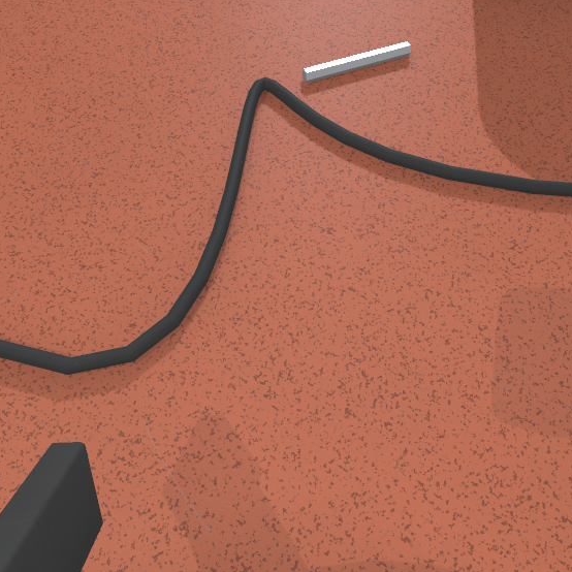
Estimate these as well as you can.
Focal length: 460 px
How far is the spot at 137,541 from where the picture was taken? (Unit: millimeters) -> From where the picture was taken, the spot at 137,541 is about 115 mm away.
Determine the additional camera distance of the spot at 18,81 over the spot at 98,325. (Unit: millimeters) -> Measured from the camera, the spot at 18,81 sits behind the spot at 98,325 by 52 mm.
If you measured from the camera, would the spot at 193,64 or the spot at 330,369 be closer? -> Checking the spot at 193,64 against the spot at 330,369, the one with less depth is the spot at 330,369.
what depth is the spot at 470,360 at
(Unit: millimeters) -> The z-distance from the camera to the spot at 470,360 is 139 mm.
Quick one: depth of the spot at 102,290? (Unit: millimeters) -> In camera coordinates, the spot at 102,290 has a depth of 149 mm.
